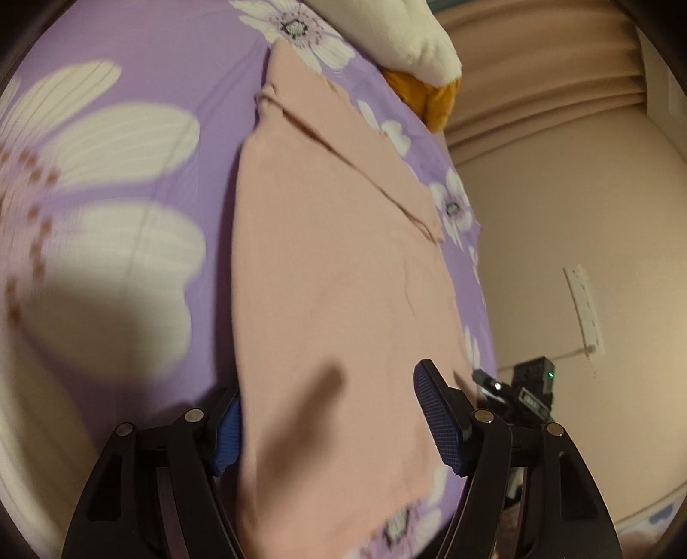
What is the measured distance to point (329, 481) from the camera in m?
0.11

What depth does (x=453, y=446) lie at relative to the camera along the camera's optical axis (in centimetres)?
7.1

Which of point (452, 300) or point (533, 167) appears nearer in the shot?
point (452, 300)

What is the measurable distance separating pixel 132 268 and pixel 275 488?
0.11 metres

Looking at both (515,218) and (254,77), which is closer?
(254,77)

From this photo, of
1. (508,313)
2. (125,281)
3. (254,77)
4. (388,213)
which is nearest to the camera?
(125,281)

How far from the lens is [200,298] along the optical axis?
0.10 meters

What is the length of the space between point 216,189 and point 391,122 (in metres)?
0.48

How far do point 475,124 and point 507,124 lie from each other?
0.21m

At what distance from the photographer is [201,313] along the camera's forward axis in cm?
9.7

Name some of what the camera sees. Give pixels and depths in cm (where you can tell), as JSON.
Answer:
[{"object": "purple flowered bedsheet", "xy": [142, 56]}, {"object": "pink garment", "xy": [335, 267], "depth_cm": 18.1}]

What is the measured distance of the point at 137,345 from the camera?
0.235 feet

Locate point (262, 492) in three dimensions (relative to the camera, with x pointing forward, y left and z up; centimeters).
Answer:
(8.6, 3.4, -8.3)

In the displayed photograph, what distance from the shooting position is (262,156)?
0.15 m

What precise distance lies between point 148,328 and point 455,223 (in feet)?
2.57

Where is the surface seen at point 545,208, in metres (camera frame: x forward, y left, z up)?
(1.001, -1.036, 0.440)

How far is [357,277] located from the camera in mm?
198

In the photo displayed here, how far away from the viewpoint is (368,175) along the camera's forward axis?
27.5 centimetres
